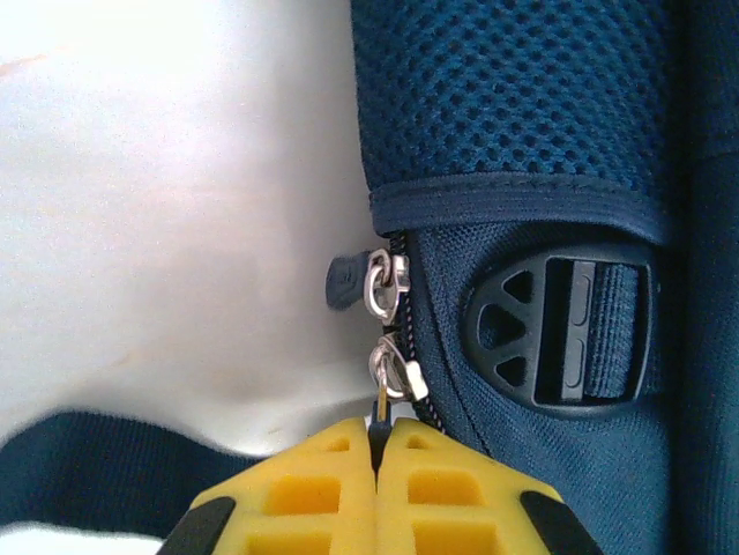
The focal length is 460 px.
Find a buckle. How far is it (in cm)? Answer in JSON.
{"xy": [537, 301], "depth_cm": 8.3}
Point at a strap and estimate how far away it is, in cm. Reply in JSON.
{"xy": [86, 471], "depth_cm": 10.2}
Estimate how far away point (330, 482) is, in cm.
7.0
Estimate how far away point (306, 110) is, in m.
0.127
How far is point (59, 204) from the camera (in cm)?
10.5
